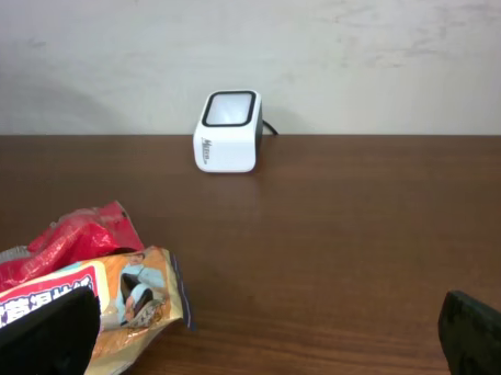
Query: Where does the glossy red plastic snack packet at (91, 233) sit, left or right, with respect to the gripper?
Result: Should be left.
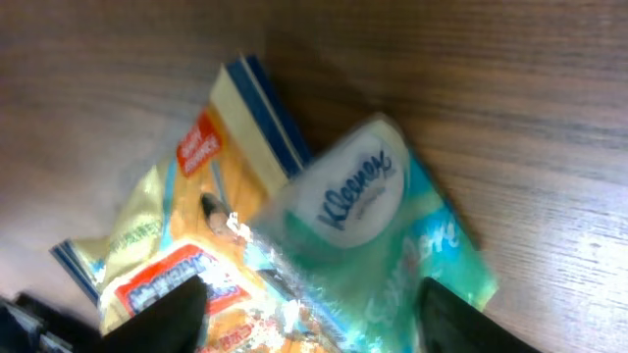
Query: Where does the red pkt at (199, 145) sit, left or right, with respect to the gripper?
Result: Should be left.
